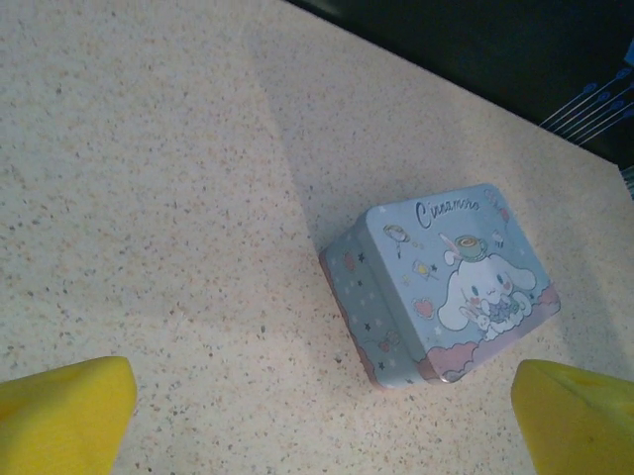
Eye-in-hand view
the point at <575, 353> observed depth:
17.1 in
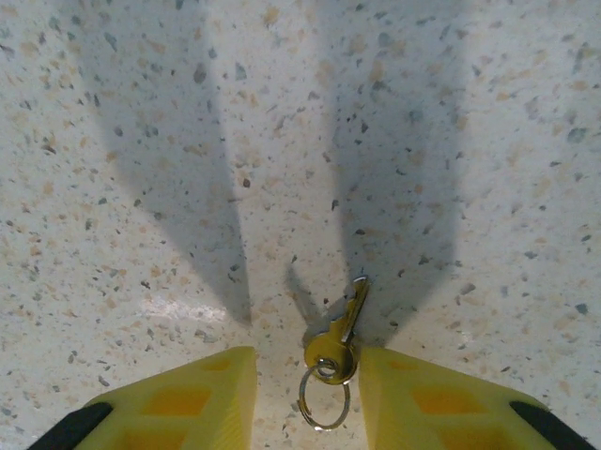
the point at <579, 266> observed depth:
3.3 in
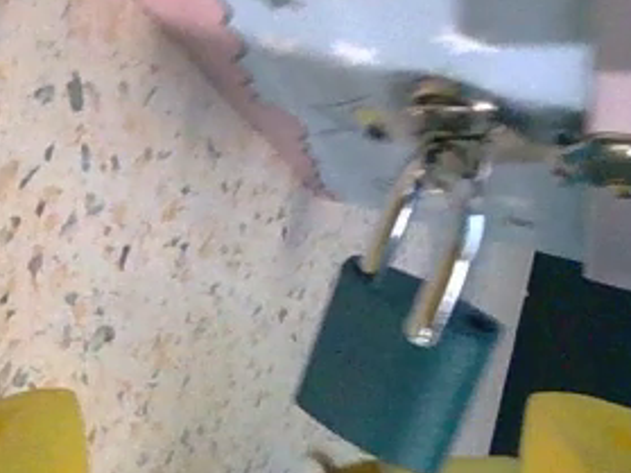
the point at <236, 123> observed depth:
5.9 in
